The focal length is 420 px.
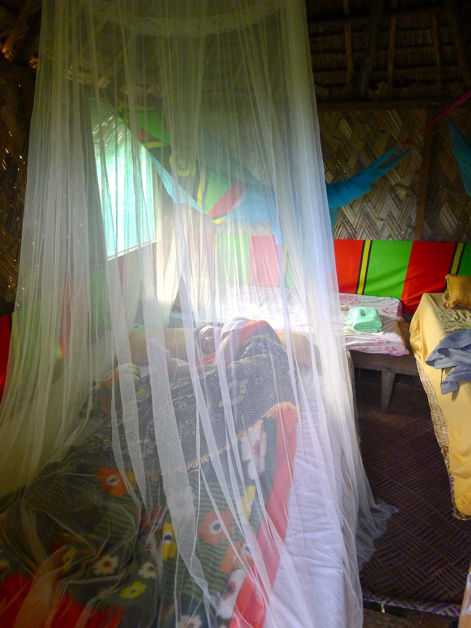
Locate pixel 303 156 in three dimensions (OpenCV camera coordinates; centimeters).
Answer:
(23, -52, 140)

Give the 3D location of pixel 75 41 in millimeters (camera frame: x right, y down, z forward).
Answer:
(-527, -899, 1389)

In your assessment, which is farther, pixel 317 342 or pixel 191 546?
pixel 317 342

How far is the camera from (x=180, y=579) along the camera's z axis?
3.75 feet

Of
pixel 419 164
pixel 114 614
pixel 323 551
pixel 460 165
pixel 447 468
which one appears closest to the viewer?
pixel 114 614

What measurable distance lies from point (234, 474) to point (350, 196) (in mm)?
2118

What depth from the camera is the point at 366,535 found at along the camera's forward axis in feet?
5.41

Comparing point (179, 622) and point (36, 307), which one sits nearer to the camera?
point (179, 622)

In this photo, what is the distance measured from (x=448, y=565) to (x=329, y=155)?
9.19 ft

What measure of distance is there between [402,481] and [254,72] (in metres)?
1.94

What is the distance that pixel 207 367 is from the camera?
1416 mm

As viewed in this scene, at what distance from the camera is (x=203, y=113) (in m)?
1.35

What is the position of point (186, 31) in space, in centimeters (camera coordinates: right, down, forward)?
(-15, -89, 132)

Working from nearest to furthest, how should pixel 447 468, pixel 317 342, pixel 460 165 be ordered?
pixel 317 342 < pixel 447 468 < pixel 460 165

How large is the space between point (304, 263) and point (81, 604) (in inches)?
45.6

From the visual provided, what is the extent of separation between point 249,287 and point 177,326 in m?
0.29

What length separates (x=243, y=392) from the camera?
57.8 inches

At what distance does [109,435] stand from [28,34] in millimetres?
2158

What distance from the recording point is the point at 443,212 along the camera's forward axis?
3221 millimetres

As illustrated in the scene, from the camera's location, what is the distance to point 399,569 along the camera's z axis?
1.66 metres

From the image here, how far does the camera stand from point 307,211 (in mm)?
1422

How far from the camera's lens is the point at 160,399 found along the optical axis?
1260 millimetres

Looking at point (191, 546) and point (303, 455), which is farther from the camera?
point (303, 455)
